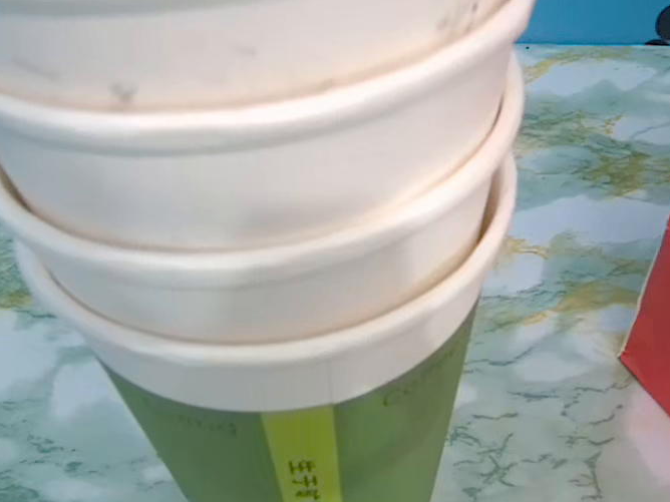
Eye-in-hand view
Q: In this image, is the spot at pixel (x=426, y=12) over 1 inch away from the camera?
A: Yes
Q: The spot at pixel (x=567, y=456): less than 3.4 inches from camera?
A: No
Q: Find the depth of the spot at pixel (x=565, y=81). Give it in inches.
A: 14.3 inches
Q: how far away is the spot at pixel (x=498, y=39) from the camera in this shot
Give it in inches.
A: 3.3 inches
Q: please estimate depth for the spot at pixel (x=399, y=226)
Give it in inches.
A: 3.4 inches
Q: For this image, determine the depth of the spot at pixel (x=95, y=8). Give it in inches.
A: 2.6 inches
Q: need distance the spot at pixel (x=399, y=226) to the spot at pixel (x=567, y=456)
Give it in inches.
A: 5.7 inches
